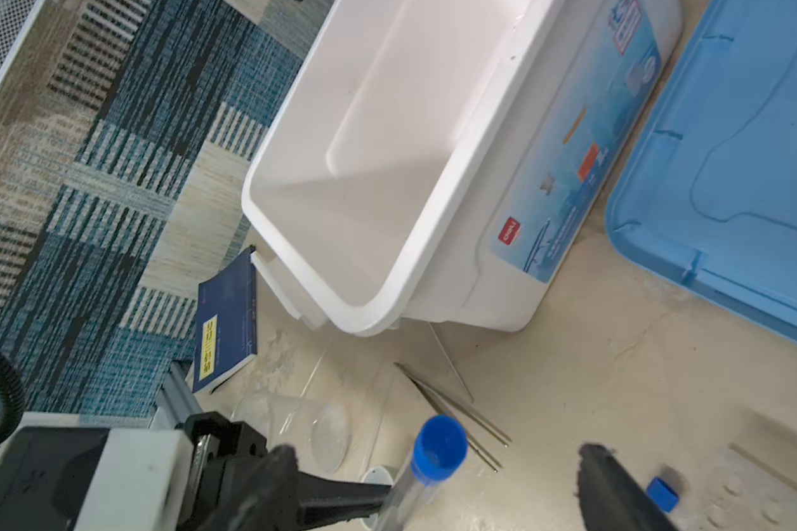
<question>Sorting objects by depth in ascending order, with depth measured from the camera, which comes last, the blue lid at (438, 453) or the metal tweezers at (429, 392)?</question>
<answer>the metal tweezers</answer>
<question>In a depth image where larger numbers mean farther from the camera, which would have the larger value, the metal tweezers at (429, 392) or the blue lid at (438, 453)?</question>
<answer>the metal tweezers</answer>
